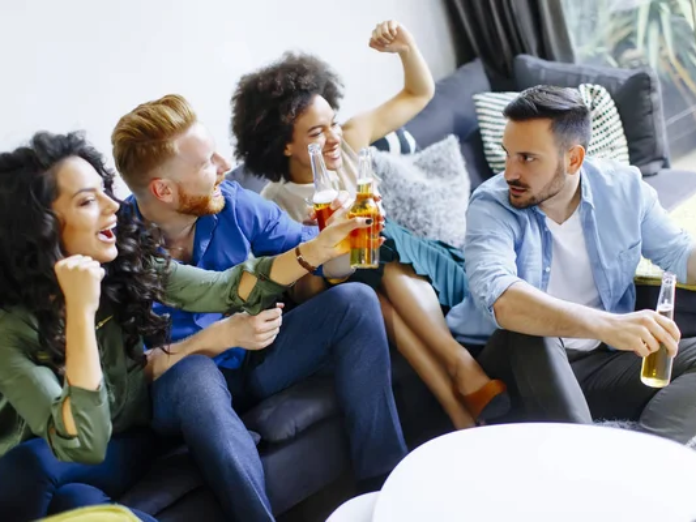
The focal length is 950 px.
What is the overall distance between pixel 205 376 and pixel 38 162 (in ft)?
1.97

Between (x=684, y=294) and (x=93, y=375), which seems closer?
(x=93, y=375)

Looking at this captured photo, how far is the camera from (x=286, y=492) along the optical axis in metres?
2.27

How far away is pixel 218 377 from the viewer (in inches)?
87.2

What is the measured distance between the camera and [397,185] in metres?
3.04

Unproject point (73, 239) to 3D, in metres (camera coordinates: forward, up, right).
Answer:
(2.00, 0.05, -0.58)

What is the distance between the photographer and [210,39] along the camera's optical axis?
10.7ft

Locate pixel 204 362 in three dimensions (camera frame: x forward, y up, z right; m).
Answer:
(2.22, -0.24, -0.34)

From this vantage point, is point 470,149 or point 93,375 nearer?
point 93,375

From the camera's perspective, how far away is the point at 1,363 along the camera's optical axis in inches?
74.6

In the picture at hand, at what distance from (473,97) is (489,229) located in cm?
142

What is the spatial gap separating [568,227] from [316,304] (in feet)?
2.29

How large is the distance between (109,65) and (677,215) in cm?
180

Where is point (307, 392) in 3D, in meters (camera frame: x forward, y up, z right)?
(2.38, -0.33, -0.10)

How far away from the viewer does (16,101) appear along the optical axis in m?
2.76

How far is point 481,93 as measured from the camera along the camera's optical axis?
3771 mm

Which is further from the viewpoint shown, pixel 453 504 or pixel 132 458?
pixel 132 458

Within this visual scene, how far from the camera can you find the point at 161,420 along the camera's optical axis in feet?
7.29

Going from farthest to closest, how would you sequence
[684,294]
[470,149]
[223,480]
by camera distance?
[470,149] → [684,294] → [223,480]

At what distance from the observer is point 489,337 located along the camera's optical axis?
2593 millimetres

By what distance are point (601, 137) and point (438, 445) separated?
1.81 meters

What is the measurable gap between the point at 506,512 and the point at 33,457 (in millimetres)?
976

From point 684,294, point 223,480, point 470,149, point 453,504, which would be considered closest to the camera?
point 453,504
